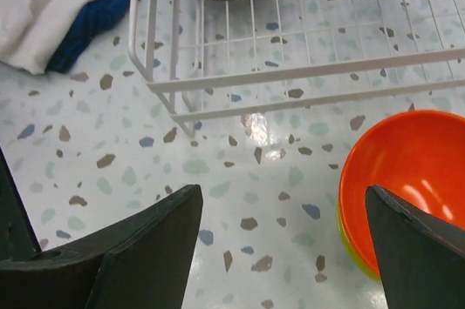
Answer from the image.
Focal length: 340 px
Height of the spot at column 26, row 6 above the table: 5.3 centimetres
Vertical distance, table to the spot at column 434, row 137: 11.3 centimetres
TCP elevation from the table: 17.9 centimetres
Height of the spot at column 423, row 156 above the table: 10.4 centimetres
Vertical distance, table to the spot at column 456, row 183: 10.0 centimetres
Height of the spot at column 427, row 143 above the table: 11.0 centimetres
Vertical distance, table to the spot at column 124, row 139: 0.0 centimetres
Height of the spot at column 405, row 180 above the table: 9.6 centimetres
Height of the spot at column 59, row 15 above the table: 4.0 centimetres
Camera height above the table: 32.4 centimetres
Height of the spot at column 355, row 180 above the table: 11.5 centimetres
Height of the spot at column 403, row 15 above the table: 0.0 centimetres
